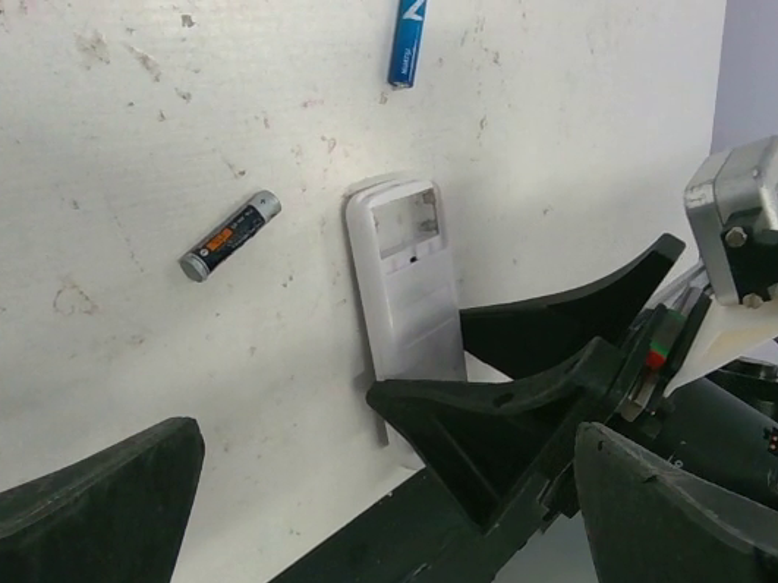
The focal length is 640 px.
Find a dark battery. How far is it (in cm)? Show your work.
Location: (227, 238)
Opposite edges: (186, 274), (273, 196)
Span in pixels = sqrt((273 - 186)^2 + (274 - 196)^2) = 117 px
Real span ≈ 4.2 cm
Depth = focal length * real span / span in pixels = 640 * 4.2 / 117 = 23.0 cm
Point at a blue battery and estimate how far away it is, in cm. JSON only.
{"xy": [405, 52], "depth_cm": 26.8}
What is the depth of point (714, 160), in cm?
20.3
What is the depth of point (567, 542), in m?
0.556
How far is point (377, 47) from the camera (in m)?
0.264
